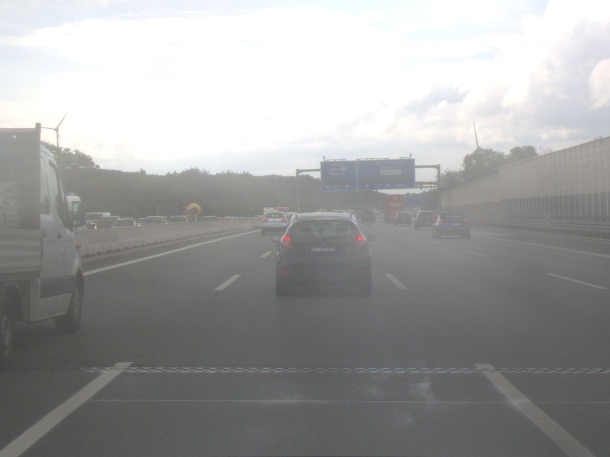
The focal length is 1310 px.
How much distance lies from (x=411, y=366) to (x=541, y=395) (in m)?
2.16

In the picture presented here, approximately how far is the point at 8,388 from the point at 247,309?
8.50m

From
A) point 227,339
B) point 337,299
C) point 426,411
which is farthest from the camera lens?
point 337,299

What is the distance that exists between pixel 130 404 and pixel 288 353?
341 centimetres

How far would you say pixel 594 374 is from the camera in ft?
39.2

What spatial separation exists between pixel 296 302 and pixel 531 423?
1166 cm

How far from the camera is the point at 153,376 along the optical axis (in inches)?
467

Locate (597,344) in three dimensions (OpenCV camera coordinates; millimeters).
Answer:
(3216, 1271, 14344)

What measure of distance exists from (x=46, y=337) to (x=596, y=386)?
6068mm

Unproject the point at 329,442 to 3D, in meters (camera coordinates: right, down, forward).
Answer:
(0.16, 1.38, 8.48)

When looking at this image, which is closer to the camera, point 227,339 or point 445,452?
point 445,452

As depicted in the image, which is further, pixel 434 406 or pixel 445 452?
pixel 434 406

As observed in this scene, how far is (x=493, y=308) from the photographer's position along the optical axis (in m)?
19.5

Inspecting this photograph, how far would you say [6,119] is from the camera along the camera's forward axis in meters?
12.0

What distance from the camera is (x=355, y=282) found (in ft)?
68.1

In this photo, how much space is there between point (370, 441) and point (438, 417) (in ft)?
3.50

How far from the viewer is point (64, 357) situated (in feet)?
43.7

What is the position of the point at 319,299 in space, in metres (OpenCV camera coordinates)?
(0.24, 1.16, 21.24)

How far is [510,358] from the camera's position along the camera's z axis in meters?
13.1

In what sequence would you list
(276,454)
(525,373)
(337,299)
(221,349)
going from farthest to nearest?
(337,299) → (221,349) → (525,373) → (276,454)

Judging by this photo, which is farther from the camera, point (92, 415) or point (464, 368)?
point (464, 368)

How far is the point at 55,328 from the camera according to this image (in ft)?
46.3

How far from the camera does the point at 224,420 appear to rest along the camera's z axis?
939 centimetres
